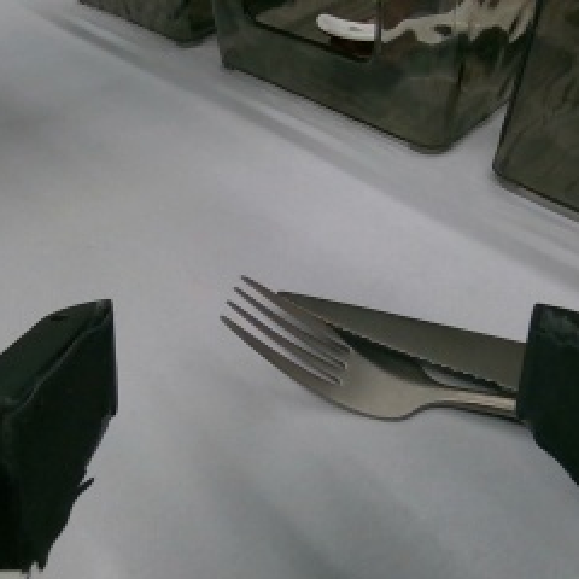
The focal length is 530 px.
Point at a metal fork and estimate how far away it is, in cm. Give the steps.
Position in the image: (365, 379)
Edges: (350, 408), (377, 346)
Size in pixels = sqrt((377 - 350)^2 + (408 - 346)^2) = 68 px
True size: about 2.1 cm
Depth = focal length * true size / size in pixels = 530 * 2.1 / 68 = 16.4 cm
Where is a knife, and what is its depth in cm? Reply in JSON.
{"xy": [476, 355], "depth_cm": 15.0}
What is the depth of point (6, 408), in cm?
6.1
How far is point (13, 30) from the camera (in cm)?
37.9
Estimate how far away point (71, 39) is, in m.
0.353
